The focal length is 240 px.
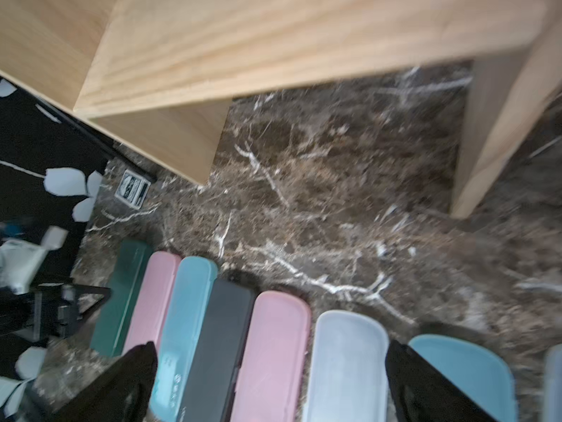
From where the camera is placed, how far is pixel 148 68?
201 millimetres

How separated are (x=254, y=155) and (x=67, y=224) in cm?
56.8

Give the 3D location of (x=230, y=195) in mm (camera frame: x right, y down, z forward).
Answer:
(-89, -25, 411)

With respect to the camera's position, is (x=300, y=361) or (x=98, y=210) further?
(x=98, y=210)

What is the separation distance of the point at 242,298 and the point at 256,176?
0.594 ft

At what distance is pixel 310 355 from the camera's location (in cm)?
27.9

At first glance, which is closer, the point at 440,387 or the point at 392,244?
the point at 440,387

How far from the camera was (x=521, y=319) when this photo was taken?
0.217 meters

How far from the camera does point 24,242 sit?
303 mm

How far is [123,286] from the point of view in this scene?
43.6 centimetres

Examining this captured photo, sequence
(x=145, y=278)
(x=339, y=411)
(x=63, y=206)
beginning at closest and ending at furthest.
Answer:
1. (x=339, y=411)
2. (x=145, y=278)
3. (x=63, y=206)

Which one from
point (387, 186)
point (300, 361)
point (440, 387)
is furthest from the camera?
point (387, 186)

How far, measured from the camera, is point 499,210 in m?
0.247

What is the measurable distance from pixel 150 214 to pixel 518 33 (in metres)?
0.552

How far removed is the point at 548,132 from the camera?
24.9 centimetres

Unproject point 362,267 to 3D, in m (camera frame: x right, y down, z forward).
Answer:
(0.095, 0.062, 0.284)

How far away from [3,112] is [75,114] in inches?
17.92

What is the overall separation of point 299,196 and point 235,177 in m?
0.130

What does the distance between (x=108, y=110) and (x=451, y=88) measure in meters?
0.380

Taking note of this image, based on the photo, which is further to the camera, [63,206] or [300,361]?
[63,206]

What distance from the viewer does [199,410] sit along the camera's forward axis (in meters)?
0.297

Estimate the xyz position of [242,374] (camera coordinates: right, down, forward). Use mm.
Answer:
(-49, 192, 294)

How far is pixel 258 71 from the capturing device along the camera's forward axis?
135mm
